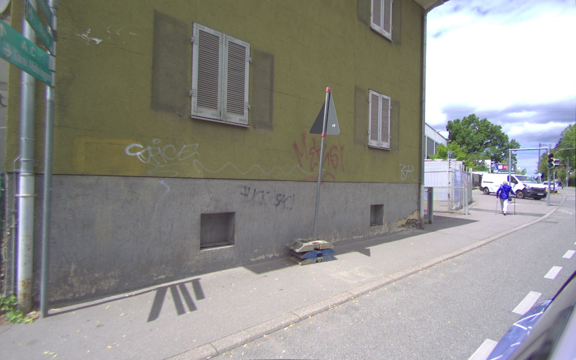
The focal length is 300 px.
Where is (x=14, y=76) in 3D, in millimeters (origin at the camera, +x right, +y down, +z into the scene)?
(-2739, -977, 3021)

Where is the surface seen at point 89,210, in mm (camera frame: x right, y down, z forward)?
(-2273, 381, 3483)

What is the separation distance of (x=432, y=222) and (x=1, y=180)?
10.5 metres

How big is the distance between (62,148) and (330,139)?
453 cm

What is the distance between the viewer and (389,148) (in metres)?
7.70

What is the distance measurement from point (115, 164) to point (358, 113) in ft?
16.8

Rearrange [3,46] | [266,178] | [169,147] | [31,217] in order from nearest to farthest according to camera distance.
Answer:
[3,46], [31,217], [169,147], [266,178]

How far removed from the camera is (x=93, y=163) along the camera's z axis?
3487 millimetres

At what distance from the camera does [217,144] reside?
4528 mm

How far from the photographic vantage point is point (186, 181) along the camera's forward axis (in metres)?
4.21

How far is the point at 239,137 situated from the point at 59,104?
2.31 m

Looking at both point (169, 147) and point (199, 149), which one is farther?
point (199, 149)

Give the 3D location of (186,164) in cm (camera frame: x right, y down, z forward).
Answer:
(-139, -16, 422)

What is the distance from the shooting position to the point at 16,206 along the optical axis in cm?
305

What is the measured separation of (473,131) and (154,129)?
84.5 m

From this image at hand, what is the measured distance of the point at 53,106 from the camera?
10.7ft

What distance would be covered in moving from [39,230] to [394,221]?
7282 mm

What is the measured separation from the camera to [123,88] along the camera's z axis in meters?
3.70

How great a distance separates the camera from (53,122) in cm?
317

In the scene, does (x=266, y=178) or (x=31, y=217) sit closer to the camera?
(x=31, y=217)

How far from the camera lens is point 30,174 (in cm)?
303

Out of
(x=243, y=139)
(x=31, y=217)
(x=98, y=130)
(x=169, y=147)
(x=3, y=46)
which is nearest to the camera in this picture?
(x=3, y=46)

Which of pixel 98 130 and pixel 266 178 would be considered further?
pixel 266 178
